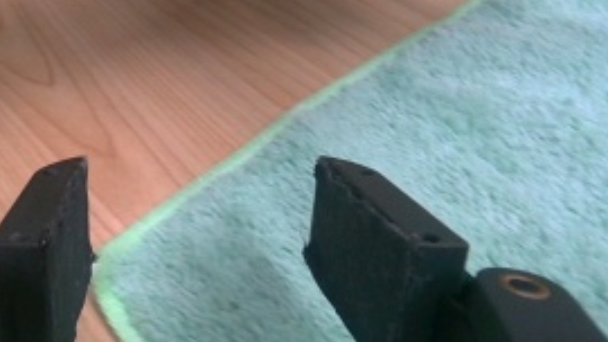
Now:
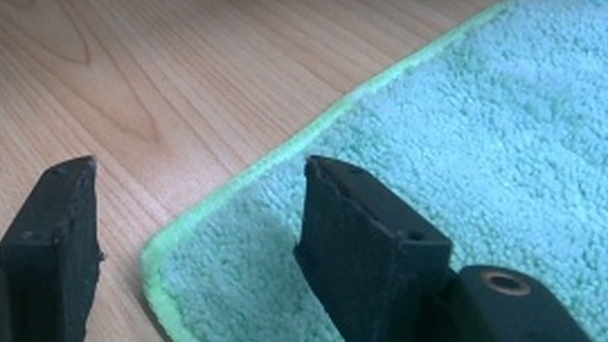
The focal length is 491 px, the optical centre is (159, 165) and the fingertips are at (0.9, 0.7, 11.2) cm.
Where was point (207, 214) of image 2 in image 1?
[155, 223]
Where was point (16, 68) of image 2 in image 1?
out of view
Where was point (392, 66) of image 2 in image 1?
[330, 84]
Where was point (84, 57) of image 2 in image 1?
[48, 78]
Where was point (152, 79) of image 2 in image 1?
[110, 99]
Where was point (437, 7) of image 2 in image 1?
[377, 30]
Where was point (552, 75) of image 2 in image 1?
[470, 91]
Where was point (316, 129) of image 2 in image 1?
[259, 142]
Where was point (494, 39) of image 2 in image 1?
[422, 58]
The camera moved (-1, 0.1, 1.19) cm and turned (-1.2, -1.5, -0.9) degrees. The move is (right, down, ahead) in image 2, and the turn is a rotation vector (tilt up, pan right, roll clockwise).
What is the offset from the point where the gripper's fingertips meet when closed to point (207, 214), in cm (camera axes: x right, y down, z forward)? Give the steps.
Match in image 1: (155, 223)
Lens distortion: small
With the camera's turn undone = (155, 223) rotated by (1.2, 1.5, 0.9) degrees = (167, 213)
Shift in x = 167 - 207 = -40 px
Pixels from centre = 167 - 159 = 8 px
Depth = (focal length * move right - pixels from centre * move ahead) / shift = (491 * (-1) - 8 * 1.19) / (-40) = (-491 - 9.52) / (-40) = -500.52 / (-40) = 12.5 cm
Right of the camera = (x - centre x) * depth / focal length = (207 - 159) * 12.5 / 491 = 1.2 cm
Down from the camera = (y - centre y) * depth / focal length = (214 - 165) * 12.5 / 491 = 1.2 cm
Offset = (right, down, depth) - fingertips = (1.2, 1.2, 12.5) - (0.9, 0.7, 11.2) = (0.3, 0.5, 1.3) cm
Would the fingertips close on that exact spot? maybe
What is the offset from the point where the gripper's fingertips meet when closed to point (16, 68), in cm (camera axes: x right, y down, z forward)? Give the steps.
Match in image 1: out of view, so can't triangulate
Depth ≈ 16.2 cm
Right of the camera = (x - centre x) * depth / focal length = (16 - 159) * 16.2 / 491 = -4.7 cm
Down from the camera = (y - centre y) * depth / focal length = (68 - 165) * 16.2 / 491 = -3.2 cm
Offset = (right, down, depth) - fingertips = (-4.7, -3.2, 16.2) - (0.9, 0.7, 11.2) = (-5.6, -3.9, 5.0) cm
Would the fingertips close on that exact spot? no
